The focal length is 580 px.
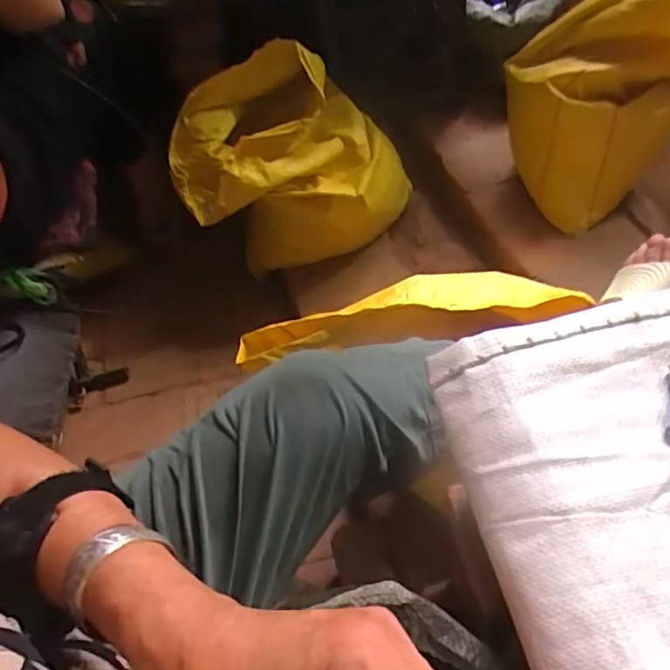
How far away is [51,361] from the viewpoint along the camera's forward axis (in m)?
0.792

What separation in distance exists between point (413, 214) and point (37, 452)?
0.892 metres

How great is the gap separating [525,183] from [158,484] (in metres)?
0.851

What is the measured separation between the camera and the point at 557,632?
23.3 cm

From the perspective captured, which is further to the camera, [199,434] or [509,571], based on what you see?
[199,434]

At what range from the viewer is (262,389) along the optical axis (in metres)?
0.429

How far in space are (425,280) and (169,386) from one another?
0.545 metres

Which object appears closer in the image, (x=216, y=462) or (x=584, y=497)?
(x=584, y=497)

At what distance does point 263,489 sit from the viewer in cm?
40.4

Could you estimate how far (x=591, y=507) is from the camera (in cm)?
25.6

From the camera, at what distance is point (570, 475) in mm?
266

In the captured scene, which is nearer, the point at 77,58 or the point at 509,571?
the point at 509,571

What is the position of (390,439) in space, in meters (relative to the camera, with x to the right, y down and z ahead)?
(0.045, 0.084, 0.466)

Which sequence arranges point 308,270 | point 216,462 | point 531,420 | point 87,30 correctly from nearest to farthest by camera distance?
point 531,420, point 216,462, point 87,30, point 308,270

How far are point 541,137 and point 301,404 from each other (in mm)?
778

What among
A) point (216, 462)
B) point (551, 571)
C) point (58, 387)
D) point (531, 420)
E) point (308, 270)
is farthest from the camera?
point (308, 270)

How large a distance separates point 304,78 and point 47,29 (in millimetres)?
379

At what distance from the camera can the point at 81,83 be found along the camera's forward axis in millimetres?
848

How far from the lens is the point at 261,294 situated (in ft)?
3.658

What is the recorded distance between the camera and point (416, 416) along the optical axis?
49.4 centimetres

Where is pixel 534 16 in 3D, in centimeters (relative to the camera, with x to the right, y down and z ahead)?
(42.7, -68.3, 123.6)

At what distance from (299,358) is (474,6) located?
1.041 metres

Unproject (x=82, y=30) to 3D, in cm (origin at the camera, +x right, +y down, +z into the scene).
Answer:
(-40.2, -48.4, 92.0)
